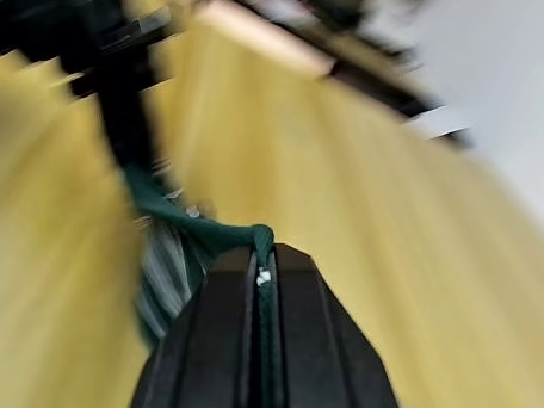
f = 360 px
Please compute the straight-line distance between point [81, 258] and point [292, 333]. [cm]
25.6 centimeters
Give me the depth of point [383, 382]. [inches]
2.3 inches
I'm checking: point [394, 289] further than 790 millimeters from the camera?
No
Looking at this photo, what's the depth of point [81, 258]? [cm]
27.2 centimeters
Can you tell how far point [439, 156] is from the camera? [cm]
78.0 centimeters
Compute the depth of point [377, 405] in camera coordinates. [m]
0.056 meters
